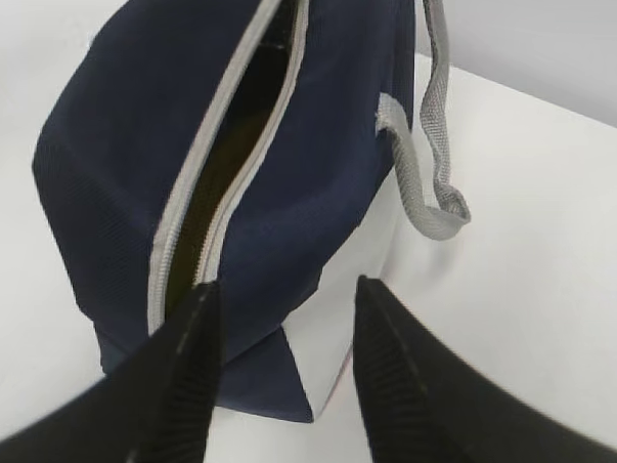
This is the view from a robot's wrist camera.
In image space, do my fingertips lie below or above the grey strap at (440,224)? below
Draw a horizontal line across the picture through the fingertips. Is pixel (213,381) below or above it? below
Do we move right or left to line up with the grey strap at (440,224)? right
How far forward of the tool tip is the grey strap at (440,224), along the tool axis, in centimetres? about 12.1 cm
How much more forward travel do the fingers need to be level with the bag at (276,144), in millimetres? about 96 mm
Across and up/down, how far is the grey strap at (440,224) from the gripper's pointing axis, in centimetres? right: 7.8 cm and down: 3.7 cm
